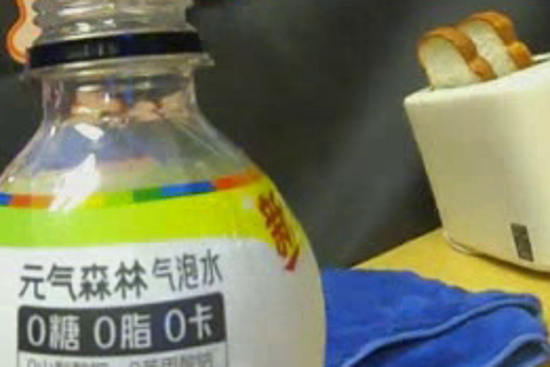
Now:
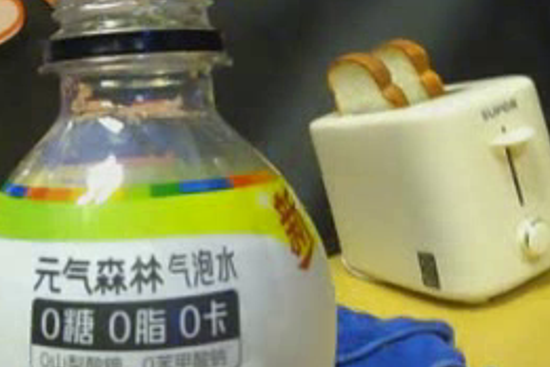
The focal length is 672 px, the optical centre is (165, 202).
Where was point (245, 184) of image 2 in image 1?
[229, 186]
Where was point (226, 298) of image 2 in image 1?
moved
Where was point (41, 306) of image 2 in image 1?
moved
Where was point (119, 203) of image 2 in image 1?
moved
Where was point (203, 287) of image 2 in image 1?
moved
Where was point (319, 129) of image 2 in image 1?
[413, 105]
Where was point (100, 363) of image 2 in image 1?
moved
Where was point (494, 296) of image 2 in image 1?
out of view
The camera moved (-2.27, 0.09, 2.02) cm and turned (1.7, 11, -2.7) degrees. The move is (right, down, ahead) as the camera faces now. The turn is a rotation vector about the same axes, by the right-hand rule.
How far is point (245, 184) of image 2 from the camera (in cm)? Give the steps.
Same point in image 1: (229, 186)
Lens distortion: small
Without the rotation = (229, 186) rotated by (-1.7, -11, 2.7) degrees = (100, 206)
Parallax in x = 100 - 245 = -145 px
Pixels from centre = 100 - 165 = -65 px
Depth = (focal length * move right - pixels from centre * move ahead) / parallax = (672 * (-2.27) - (-65) * 2.02) / (-145) = (-1525.44 - (-131.3)) / (-145) = -1394.14 / (-145) = 9.6 cm
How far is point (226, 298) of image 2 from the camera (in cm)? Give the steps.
Same point in image 1: it moved, so can't triangulate
Depth ≈ 8.4 cm
